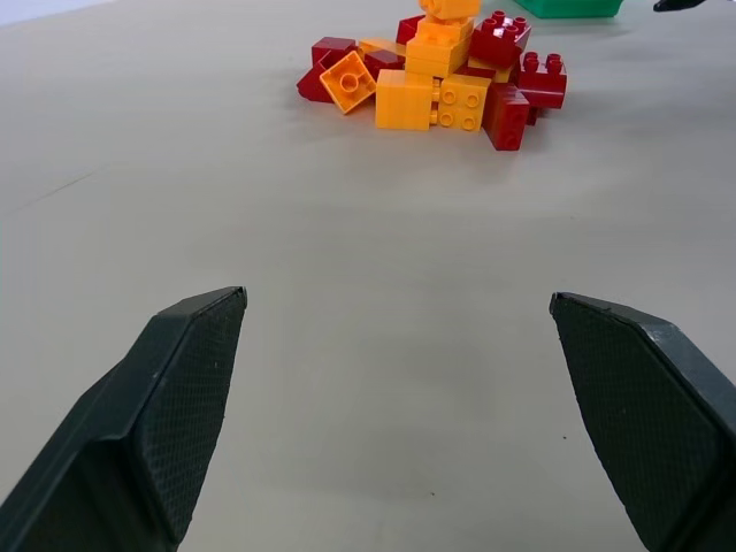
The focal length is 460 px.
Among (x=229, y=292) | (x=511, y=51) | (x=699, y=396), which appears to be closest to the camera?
(x=699, y=396)

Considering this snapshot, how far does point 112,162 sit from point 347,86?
5.98 inches

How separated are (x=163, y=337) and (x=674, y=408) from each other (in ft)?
0.250

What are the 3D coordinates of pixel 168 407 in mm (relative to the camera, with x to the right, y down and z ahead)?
(-28, 19, 64)

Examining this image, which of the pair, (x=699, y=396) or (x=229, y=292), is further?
(x=229, y=292)

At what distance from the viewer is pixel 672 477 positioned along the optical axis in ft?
0.212

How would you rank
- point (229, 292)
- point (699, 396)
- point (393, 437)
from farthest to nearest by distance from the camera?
point (393, 437)
point (229, 292)
point (699, 396)

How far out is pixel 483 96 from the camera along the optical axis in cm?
27.4

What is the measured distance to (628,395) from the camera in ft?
0.244

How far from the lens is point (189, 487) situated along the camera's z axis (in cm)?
7.1

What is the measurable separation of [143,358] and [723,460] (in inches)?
3.14

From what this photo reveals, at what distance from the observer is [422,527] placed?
0.360 ft

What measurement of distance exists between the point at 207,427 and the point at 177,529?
16 millimetres

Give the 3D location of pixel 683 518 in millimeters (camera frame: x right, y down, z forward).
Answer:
(44, 34, 62)

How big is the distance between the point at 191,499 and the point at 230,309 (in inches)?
1.40

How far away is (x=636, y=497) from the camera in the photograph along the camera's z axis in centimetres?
7.1

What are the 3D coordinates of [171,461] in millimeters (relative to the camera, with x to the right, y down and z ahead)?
(-28, 27, 65)

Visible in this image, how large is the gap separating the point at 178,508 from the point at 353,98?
0.279 m

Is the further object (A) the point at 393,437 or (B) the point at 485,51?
(B) the point at 485,51

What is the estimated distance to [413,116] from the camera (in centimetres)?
28.5

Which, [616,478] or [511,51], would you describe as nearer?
[616,478]

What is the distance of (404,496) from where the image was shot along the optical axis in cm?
11.7

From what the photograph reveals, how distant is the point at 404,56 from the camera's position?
0.303 metres
